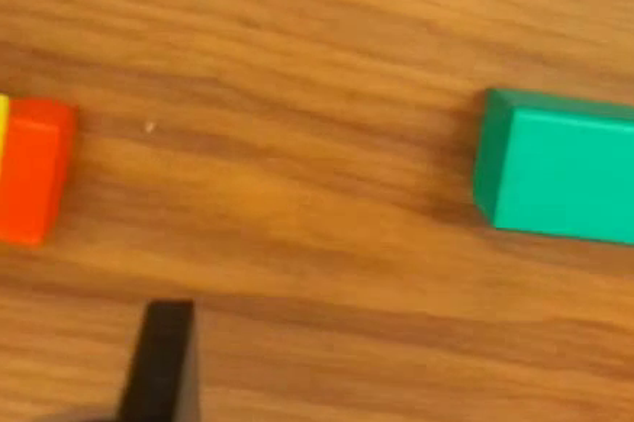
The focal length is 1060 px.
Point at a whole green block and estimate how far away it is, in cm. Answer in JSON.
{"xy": [611, 174], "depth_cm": 26.0}
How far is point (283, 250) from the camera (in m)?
0.290
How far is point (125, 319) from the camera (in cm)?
29.4
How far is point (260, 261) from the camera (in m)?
0.291
